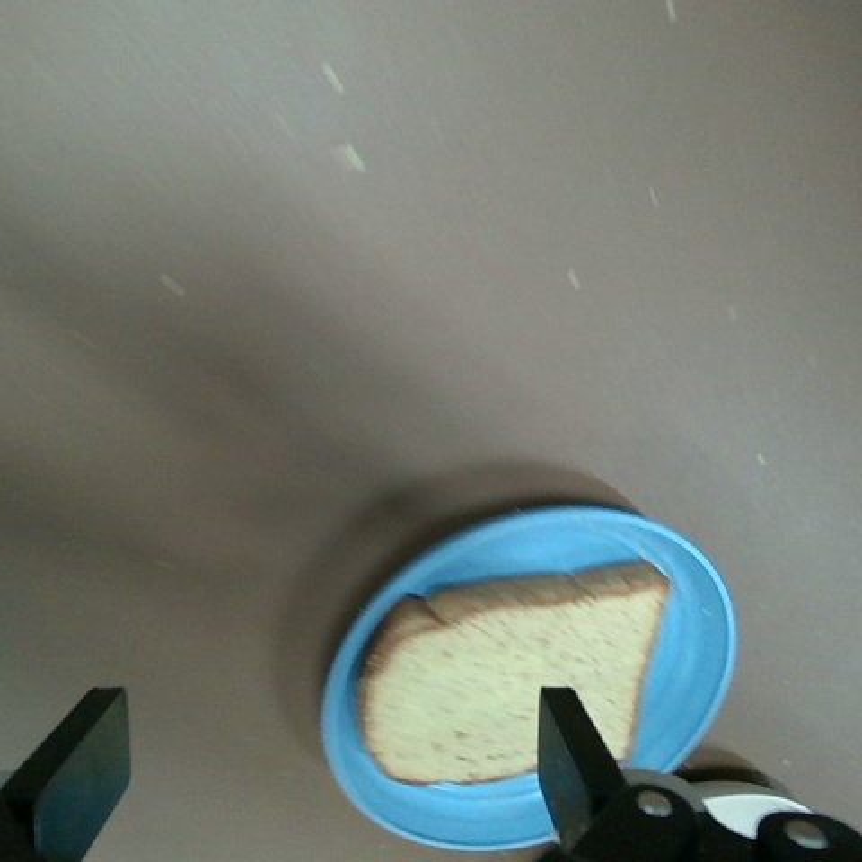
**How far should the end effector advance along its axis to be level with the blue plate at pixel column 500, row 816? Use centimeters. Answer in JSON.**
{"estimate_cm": 17.0}

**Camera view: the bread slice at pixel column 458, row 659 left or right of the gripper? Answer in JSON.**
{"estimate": "right"}

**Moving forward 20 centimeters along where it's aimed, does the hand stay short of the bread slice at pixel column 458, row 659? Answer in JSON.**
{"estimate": false}

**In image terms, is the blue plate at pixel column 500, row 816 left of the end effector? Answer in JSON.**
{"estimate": false}

